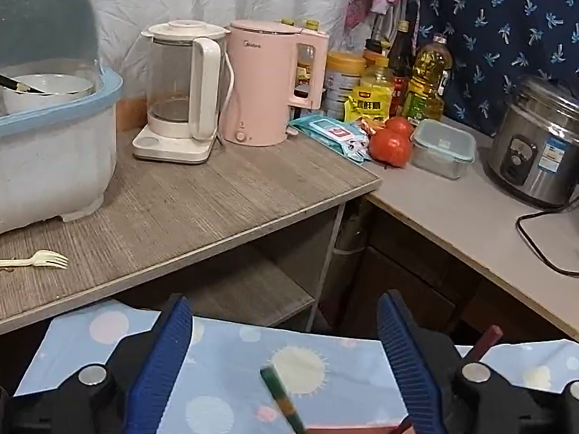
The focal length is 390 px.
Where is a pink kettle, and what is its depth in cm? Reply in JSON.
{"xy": [263, 51], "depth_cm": 65.1}
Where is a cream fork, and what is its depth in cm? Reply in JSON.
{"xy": [44, 258], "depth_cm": 39.6}
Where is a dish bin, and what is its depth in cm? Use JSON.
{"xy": [64, 170], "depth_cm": 41.3}
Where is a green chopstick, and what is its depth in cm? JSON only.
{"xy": [270, 376], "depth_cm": 16.8}
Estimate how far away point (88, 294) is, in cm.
38.5
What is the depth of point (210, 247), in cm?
48.3
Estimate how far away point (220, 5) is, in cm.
75.7
